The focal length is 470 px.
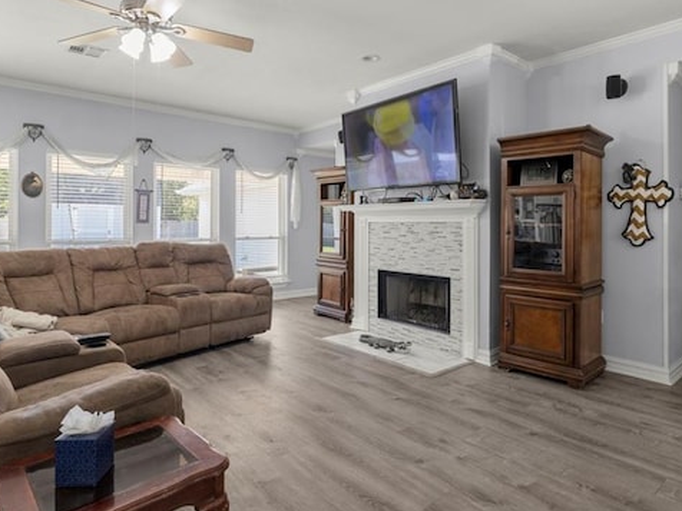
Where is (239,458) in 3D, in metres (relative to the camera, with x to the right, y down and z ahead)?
(-0.54, 1.09, 2.53)

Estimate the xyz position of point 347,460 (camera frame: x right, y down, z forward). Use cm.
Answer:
(4, 109, 248)

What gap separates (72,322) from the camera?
3882mm

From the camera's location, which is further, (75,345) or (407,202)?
(407,202)

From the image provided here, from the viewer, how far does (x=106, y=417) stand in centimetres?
155

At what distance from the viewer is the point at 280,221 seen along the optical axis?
25.6ft

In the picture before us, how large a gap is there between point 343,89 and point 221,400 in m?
3.74

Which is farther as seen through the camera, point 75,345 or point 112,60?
point 112,60

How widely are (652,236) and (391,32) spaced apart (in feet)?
8.74

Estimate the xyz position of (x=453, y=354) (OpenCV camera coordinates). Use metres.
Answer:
(1.08, 0.94, 4.37)

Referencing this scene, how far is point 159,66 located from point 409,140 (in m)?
2.64

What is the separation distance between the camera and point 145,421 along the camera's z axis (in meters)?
1.92

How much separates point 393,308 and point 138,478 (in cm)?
392

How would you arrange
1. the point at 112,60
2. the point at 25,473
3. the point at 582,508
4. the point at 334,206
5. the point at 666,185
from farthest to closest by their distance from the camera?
1. the point at 334,206
2. the point at 112,60
3. the point at 666,185
4. the point at 582,508
5. the point at 25,473

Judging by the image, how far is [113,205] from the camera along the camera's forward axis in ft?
20.1

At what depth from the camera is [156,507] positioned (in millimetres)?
1393

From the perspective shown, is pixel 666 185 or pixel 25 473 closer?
pixel 25 473

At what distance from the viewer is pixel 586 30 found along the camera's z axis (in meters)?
3.63

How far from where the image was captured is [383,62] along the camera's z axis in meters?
4.51

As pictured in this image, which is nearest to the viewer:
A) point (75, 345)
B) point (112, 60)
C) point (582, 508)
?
point (582, 508)

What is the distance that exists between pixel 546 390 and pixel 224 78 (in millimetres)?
4408

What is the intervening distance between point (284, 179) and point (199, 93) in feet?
7.37

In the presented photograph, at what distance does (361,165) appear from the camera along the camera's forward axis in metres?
5.09
